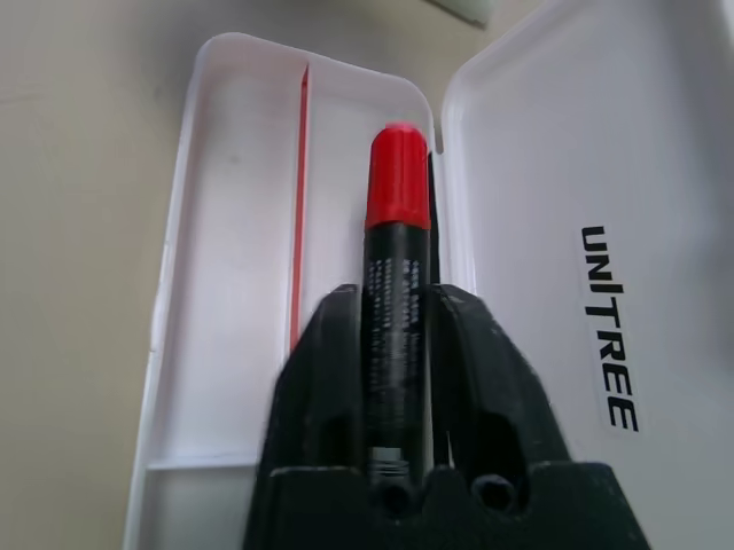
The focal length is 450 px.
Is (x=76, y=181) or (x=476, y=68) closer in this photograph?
(x=76, y=181)

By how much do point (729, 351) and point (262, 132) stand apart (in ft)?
0.476

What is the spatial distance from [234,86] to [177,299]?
0.080 m

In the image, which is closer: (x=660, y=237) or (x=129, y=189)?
(x=660, y=237)

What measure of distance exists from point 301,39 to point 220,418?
0.145m

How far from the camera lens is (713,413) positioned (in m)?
0.094

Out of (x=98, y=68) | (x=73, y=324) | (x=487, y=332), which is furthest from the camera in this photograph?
(x=98, y=68)

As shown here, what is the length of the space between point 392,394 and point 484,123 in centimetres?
10.6

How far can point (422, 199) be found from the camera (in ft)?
0.421

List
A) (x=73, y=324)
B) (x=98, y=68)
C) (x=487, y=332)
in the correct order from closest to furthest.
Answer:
(x=487, y=332), (x=73, y=324), (x=98, y=68)

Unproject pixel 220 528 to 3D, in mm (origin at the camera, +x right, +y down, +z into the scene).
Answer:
(-36, 66, 116)

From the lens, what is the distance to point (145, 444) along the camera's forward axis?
11.6cm

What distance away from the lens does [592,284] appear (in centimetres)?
12.1

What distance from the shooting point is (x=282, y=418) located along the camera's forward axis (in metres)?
0.078

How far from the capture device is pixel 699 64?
0.107 metres

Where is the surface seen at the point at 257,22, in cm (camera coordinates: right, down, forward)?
(-4.0, -9.8, 17.4)

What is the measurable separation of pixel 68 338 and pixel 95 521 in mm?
47

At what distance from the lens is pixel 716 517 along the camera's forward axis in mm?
91

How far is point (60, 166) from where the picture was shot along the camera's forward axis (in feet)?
0.438

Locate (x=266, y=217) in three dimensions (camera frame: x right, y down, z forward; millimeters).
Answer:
(-31, -19, 149)

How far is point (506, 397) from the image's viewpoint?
0.266 ft
